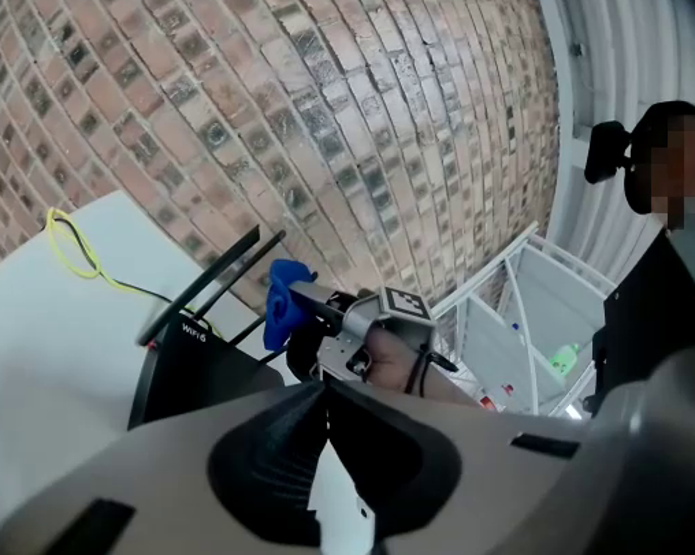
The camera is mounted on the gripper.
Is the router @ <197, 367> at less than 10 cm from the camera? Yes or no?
no
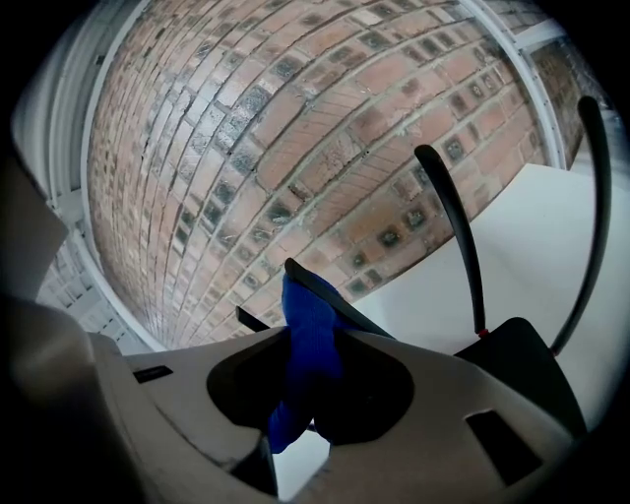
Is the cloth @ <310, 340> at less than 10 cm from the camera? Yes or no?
yes
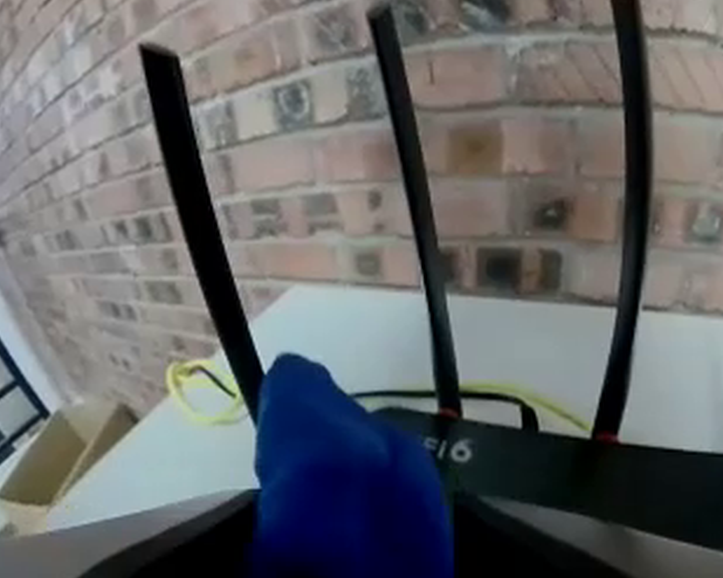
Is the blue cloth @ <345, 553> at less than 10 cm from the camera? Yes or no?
yes
